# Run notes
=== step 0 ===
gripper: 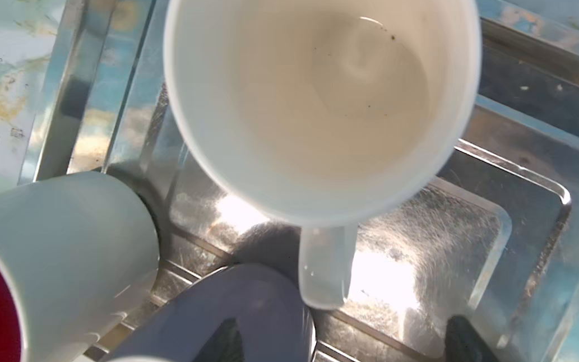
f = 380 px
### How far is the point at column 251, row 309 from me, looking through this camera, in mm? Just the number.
184

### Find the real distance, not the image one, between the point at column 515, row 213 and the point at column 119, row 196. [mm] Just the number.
209

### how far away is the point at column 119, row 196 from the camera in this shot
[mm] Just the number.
219

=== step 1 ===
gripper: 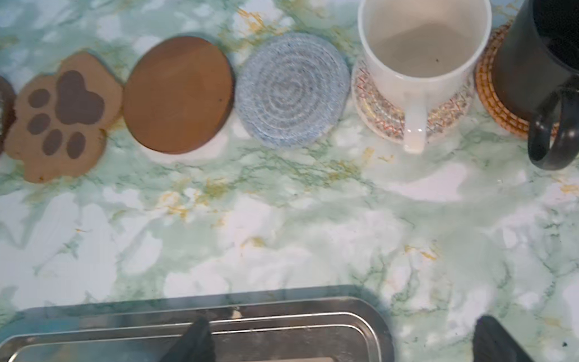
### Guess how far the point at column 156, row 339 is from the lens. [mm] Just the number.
345

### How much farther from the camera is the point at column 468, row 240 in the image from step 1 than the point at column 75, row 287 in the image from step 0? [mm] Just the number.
116

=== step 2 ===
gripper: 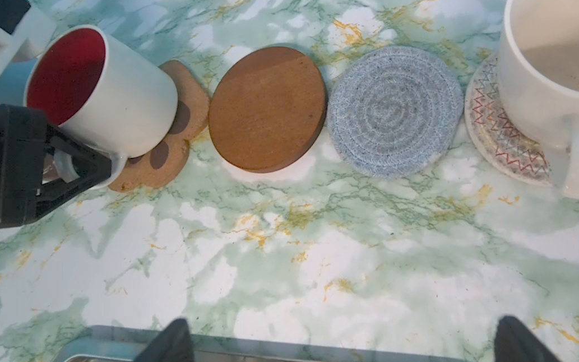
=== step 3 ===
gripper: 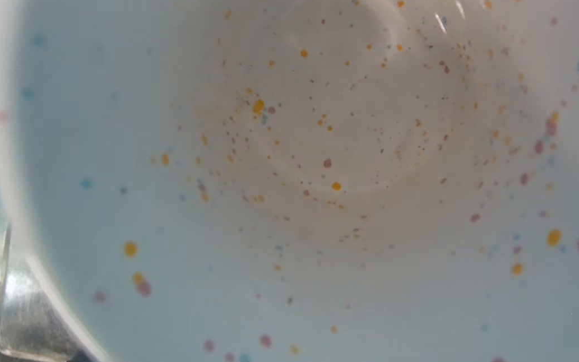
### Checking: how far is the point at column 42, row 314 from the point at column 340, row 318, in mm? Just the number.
260

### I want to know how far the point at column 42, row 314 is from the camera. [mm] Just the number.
270

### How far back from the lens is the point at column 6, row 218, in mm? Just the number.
261

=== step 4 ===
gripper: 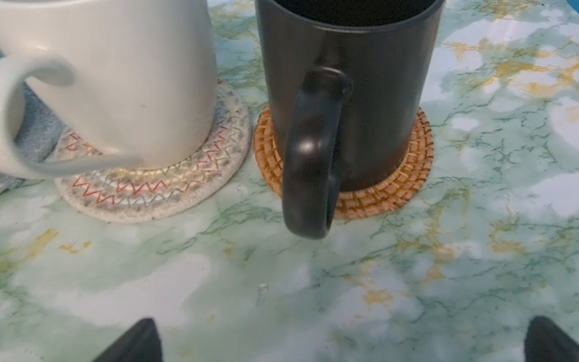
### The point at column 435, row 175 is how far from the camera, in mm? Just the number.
213

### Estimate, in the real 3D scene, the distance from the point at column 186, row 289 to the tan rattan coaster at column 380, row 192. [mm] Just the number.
104

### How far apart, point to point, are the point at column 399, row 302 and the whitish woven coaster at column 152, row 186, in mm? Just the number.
136

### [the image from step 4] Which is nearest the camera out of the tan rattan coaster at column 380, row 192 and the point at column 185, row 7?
point at column 185, row 7

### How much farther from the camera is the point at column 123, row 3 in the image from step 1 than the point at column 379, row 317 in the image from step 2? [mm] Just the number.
145

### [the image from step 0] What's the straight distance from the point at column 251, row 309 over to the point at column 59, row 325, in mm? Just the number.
76

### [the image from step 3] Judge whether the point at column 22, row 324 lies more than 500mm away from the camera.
No.

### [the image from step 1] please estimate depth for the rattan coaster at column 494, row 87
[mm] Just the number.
298

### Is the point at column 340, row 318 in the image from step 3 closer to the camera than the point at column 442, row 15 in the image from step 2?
Yes.

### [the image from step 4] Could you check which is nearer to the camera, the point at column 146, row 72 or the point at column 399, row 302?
point at column 146, row 72

